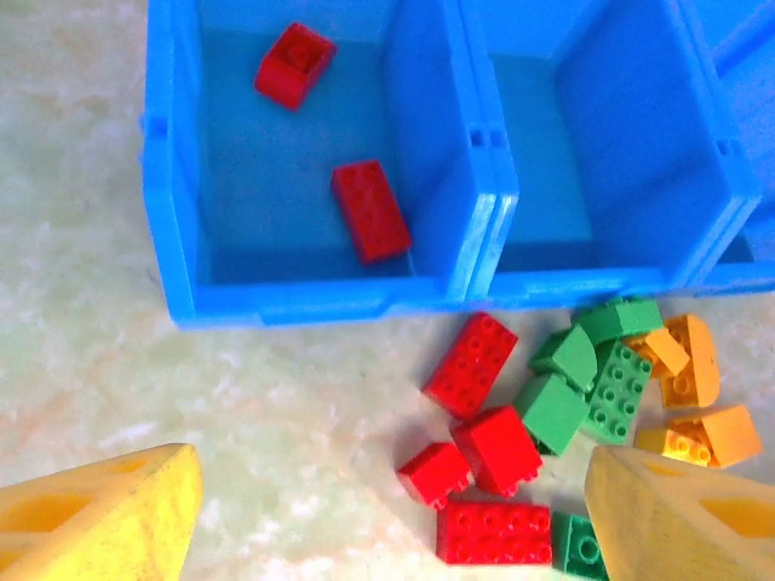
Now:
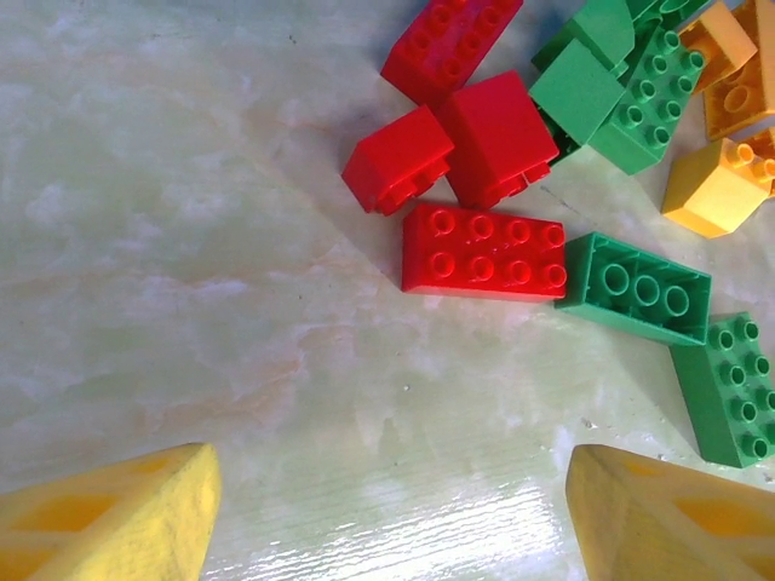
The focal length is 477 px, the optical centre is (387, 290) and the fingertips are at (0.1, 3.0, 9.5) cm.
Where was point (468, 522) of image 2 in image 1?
out of view
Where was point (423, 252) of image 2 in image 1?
[451, 540]
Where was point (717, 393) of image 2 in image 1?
out of view
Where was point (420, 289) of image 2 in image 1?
[449, 563]
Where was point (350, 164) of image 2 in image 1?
[401, 471]
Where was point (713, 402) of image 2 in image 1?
out of view
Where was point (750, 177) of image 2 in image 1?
[689, 459]
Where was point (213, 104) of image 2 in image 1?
[312, 429]
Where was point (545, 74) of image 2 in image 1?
[533, 405]
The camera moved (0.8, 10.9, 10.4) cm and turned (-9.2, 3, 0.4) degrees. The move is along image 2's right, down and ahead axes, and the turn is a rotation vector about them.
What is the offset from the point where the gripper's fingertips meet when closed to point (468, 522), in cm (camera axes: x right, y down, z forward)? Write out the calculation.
Same point in image 1: out of view, so can't triangulate
Estimated depth ≈ 18.6 cm
Right of the camera = (x - centre x) * depth / focal length = (468 - 387) * 18.6 / 477 = 3.2 cm
Down from the camera = (y - centre y) * depth / focal length = (522 - 290) * 18.6 / 477 = 9.0 cm
From the fingertips = (right, down, depth) - fingertips = (3.2, 9.0, 18.6) - (0.1, 3.0, 9.5) = (3.1, 6.0, 9.1) cm
Between the fingers? no
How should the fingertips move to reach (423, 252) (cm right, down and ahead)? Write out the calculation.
Same point in image 1: (451, 540)
Lens distortion: small
With the camera's turn undone = (451, 540) rotated by (9.2, -3, -0.4) degrees = (424, 448)
Parallax in y = 448 - 252 = 196 px
Pixels from centre = 448 - 290 = 158 px
Depth = (focal length * move down - pixels from centre * move ahead) / parallax = (477 * 10.9 - 158 * 10.4) / 196 = (5199.3 - 1643.2) / 196 = 3556.1 / 196 = 18.1 cm
Right of the camera = (x - centre x) * depth / focal length = (423 - 387) * 18.1 / 477 = 1.4 cm
Down from the camera = (y - centre y) * depth / focal length = (252 - 290) * 18.1 / 477 = -1.4 cm
From the fingertips = (right, down, depth) - fingertips = (1.4, -1.4, 18.1) - (0.1, 3.0, 9.5) = (1.3, -4.4, 8.6) cm
Between the fingers? no
